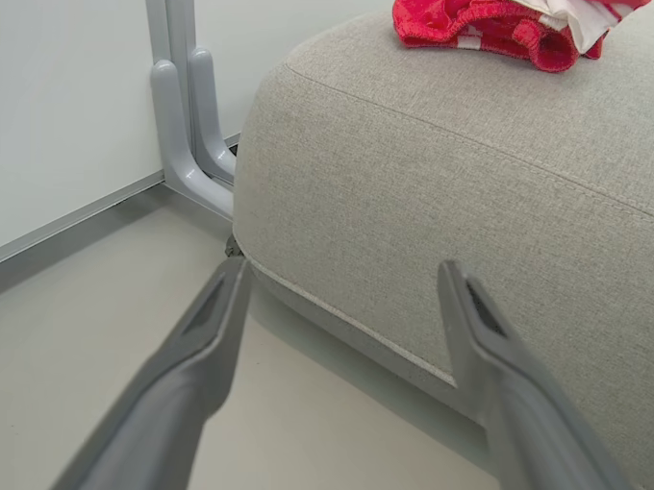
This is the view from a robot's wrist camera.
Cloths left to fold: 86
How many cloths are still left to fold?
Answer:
There are 86 cloths left to fold.
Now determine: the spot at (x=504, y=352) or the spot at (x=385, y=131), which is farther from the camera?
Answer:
spot at (x=385, y=131)
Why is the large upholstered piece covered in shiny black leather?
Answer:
It isn't black leather; it is covered in a light grey woven-looking fabric.
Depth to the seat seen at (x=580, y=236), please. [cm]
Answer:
32
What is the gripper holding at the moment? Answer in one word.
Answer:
Nothing
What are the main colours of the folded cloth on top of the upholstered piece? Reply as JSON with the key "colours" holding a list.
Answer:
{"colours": ["red", "white"]}
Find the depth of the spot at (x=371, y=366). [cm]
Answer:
57
